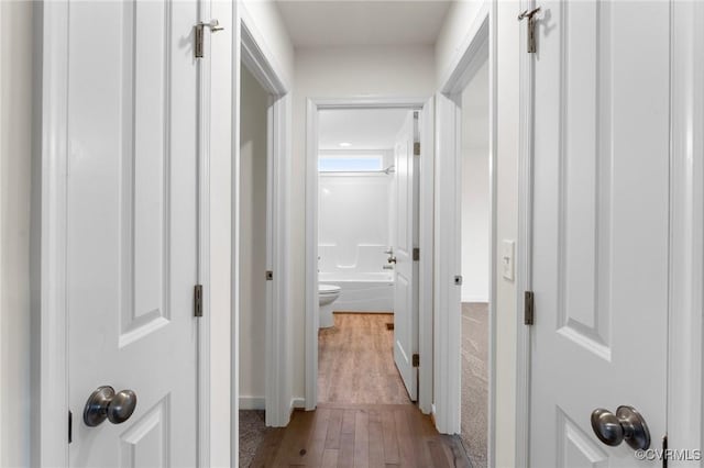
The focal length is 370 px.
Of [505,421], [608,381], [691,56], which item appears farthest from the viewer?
[505,421]

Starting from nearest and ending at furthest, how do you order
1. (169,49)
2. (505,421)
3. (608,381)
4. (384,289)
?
(608,381)
(169,49)
(505,421)
(384,289)

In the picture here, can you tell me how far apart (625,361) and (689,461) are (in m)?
0.18

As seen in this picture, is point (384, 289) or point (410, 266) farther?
point (384, 289)

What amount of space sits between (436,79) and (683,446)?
2311 mm

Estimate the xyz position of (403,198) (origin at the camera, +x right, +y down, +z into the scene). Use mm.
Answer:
(415, -290, 2990)

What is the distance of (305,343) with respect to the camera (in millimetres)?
2504

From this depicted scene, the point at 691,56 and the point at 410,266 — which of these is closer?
the point at 691,56

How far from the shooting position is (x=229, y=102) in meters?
1.39

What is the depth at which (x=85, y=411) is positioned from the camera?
0.66 meters

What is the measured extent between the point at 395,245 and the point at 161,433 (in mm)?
2610

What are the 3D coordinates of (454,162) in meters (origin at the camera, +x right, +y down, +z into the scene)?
(0.63, -0.44, 2.27)

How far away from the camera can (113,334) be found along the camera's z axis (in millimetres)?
737

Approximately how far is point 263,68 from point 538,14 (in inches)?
53.2

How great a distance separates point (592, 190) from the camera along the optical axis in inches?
31.6

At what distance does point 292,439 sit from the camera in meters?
2.17

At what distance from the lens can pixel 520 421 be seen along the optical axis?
1.12 m

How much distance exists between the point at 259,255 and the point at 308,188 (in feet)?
1.84

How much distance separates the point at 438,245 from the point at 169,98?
172 centimetres

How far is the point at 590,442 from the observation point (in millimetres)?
812

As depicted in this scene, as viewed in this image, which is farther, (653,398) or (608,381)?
(608,381)

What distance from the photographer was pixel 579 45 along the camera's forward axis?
0.84 metres

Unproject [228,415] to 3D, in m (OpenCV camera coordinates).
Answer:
(-0.45, 0.67, 1.35)
